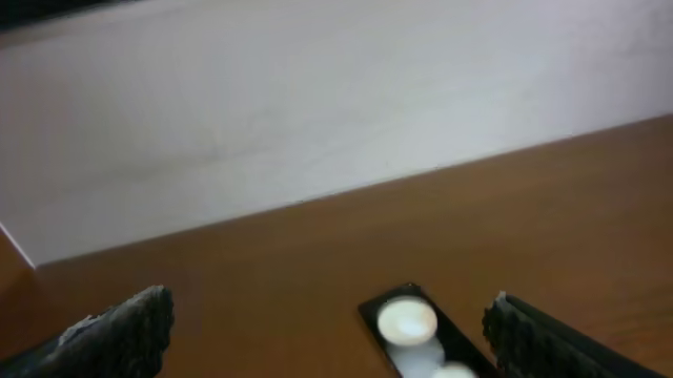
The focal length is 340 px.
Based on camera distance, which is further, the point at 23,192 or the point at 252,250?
the point at 23,192

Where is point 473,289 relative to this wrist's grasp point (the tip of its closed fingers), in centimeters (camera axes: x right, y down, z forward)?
(14.4, 7.1, 26.1)

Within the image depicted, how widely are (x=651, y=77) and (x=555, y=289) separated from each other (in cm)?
55.6

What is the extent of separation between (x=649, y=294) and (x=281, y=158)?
519mm

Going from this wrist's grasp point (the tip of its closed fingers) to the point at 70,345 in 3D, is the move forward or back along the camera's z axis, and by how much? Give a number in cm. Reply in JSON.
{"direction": "back", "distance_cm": 3.2}

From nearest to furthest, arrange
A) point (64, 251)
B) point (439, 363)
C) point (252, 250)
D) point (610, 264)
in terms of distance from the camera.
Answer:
point (439, 363) → point (610, 264) → point (252, 250) → point (64, 251)

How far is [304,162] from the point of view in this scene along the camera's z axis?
0.628m

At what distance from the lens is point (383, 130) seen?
617mm

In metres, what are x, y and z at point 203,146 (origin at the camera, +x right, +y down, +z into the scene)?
(-0.235, -0.076, 0.600)

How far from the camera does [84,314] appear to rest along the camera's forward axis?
478 millimetres

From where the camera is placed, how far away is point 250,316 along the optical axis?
1.304 ft

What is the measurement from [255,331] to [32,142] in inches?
20.63

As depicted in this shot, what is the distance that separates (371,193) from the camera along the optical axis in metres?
0.619

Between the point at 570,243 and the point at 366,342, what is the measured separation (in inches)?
10.24

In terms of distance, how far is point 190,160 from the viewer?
60.7 cm

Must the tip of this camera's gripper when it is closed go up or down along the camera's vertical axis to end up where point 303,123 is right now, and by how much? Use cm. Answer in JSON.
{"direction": "up", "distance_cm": 15.0}

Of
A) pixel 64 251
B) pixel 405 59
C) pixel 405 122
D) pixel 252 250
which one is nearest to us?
pixel 252 250

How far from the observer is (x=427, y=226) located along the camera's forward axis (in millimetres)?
483

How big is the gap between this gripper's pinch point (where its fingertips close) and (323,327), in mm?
284

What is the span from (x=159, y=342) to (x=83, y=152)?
0.641 metres

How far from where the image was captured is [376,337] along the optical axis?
1.074ft

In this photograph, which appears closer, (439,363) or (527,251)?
(439,363)

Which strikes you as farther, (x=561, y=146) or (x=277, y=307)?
(x=561, y=146)

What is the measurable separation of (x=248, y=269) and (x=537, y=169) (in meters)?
0.488

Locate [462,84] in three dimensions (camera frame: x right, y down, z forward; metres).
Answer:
(0.220, -0.185, 0.598)

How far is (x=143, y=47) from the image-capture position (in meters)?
0.531

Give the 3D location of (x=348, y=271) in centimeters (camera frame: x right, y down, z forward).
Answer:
(1.5, 10.3, 43.1)
